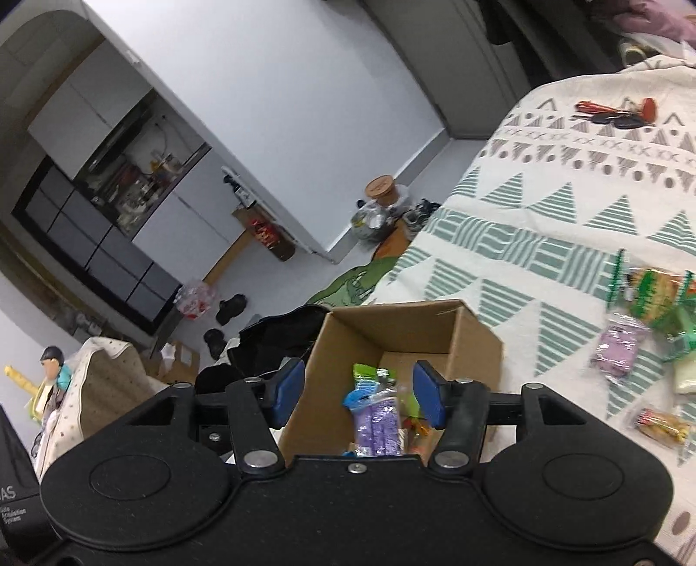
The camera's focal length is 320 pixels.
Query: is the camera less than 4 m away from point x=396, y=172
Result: Yes.
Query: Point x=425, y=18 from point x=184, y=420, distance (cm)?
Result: ~146.3 cm.
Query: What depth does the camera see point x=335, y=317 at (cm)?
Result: ~32.9 cm.
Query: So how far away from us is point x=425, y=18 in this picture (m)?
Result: ~0.960 m.
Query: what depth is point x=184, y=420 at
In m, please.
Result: ~0.067 m.
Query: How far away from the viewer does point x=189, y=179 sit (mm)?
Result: ~1982 mm.
